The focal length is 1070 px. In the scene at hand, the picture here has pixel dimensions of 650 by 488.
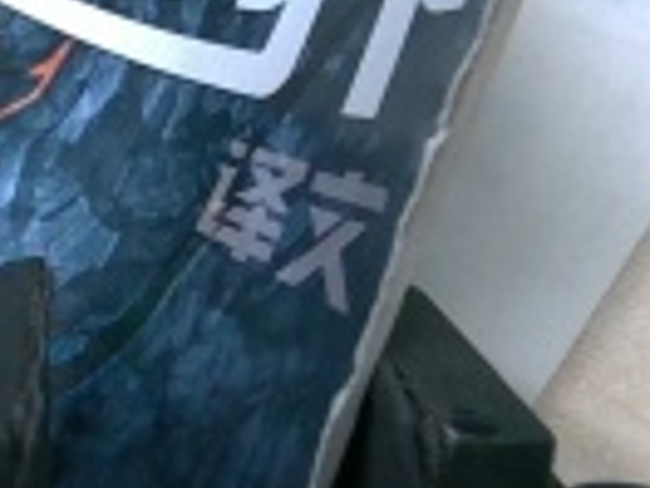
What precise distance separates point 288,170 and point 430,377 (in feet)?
0.075

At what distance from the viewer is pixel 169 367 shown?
0.297ft

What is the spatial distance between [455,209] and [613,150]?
19mm

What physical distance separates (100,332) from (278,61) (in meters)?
0.030

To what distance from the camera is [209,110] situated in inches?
4.21

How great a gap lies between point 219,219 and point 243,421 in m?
0.020

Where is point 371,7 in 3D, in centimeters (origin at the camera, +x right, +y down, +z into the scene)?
(0.4, -2.1, 9.9)

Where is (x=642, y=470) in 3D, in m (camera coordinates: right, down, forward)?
(0.032, 0.024, 0.120)

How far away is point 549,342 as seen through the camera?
12.6 cm

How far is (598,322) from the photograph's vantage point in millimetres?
126

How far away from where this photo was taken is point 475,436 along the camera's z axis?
0.242 ft

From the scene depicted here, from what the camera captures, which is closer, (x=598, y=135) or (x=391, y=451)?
(x=391, y=451)

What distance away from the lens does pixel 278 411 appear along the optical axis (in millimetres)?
84

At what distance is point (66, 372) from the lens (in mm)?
94

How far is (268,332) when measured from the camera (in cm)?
8.7

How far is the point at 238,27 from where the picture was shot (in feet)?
0.357

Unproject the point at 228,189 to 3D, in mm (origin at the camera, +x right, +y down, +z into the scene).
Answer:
(-9, -5, 96)
